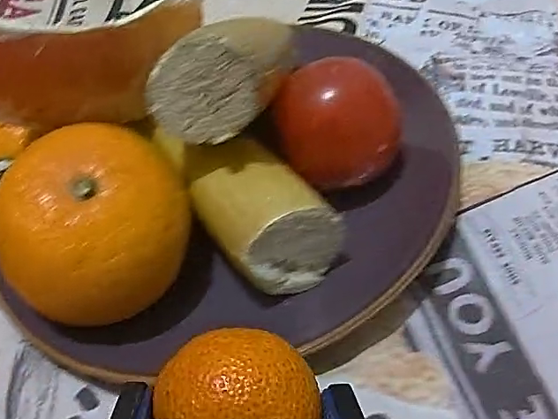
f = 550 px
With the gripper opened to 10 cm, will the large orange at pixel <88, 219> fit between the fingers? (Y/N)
Y
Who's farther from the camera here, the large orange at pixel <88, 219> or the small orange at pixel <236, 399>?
the large orange
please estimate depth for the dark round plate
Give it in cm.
18.2 cm
